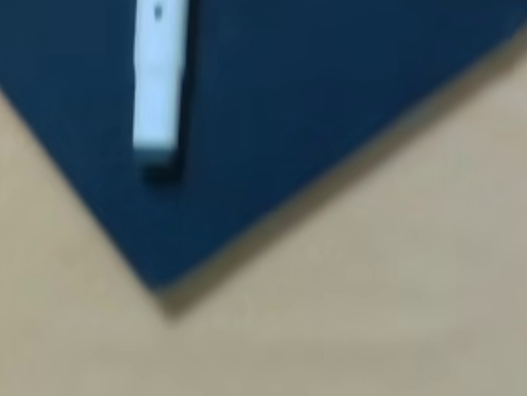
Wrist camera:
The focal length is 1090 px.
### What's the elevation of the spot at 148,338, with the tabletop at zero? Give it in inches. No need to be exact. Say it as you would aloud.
Zero inches

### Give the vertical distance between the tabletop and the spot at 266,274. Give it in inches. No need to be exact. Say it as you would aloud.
Zero inches

